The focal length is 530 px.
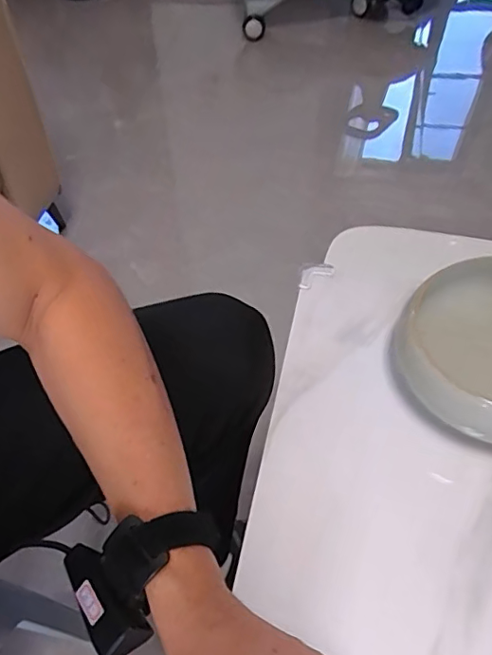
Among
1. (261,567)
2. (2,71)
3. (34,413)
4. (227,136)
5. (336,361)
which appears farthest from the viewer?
(227,136)

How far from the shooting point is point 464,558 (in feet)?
1.357

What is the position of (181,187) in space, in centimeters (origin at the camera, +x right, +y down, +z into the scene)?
(-16.7, -34.3, 141.6)

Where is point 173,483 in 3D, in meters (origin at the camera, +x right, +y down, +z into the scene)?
(-0.044, 0.096, 0.312)

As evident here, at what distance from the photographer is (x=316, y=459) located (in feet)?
1.591

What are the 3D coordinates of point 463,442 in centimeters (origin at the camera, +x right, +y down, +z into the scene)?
(19.2, 10.5, 47.6)

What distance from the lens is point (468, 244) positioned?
732 mm

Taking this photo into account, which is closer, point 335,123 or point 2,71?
point 2,71

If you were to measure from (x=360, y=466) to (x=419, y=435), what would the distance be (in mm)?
60

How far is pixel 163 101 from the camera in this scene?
1.815 metres

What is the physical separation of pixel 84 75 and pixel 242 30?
0.469 m

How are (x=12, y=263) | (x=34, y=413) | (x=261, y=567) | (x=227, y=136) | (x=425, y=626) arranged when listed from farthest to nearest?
(x=227, y=136), (x=34, y=413), (x=261, y=567), (x=425, y=626), (x=12, y=263)

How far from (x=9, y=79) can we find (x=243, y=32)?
2.958 ft

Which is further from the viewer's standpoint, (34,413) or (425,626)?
(34,413)

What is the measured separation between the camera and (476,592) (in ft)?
1.300

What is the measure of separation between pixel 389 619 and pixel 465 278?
13.17 inches

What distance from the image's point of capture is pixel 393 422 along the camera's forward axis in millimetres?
493

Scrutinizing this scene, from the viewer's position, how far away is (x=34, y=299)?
0.339 m

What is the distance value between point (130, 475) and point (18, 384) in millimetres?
212

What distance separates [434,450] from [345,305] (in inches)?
7.43

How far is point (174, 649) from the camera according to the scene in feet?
0.850

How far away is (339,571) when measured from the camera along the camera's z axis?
1.377 feet

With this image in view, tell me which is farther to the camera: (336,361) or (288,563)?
(336,361)
